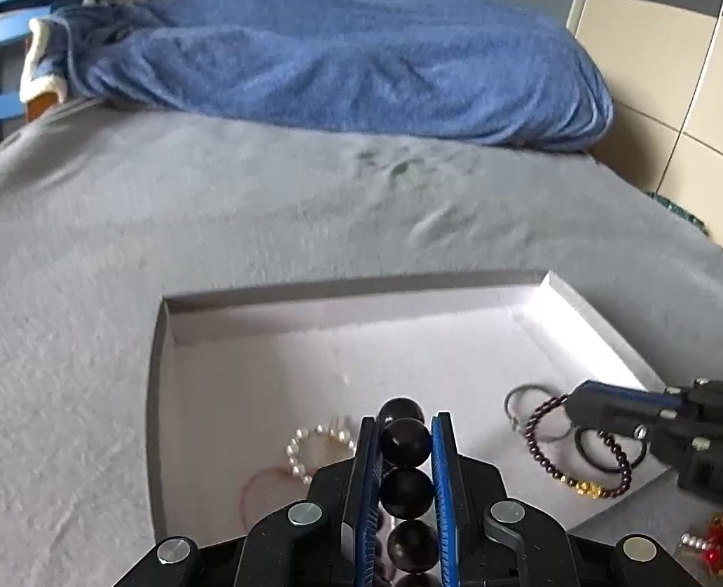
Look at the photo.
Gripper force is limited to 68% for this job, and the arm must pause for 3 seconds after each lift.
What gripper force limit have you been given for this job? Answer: 68%
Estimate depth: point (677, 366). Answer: 31.2 cm
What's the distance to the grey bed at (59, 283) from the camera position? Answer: 28.8 cm
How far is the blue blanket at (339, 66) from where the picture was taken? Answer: 81.2 cm
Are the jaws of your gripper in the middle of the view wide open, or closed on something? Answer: Closed on something
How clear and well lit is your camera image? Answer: The scene is lit well enough to see clearly, though the image is a little soft.
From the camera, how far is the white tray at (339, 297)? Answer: 27.8 cm
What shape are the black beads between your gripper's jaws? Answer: Round, like balls
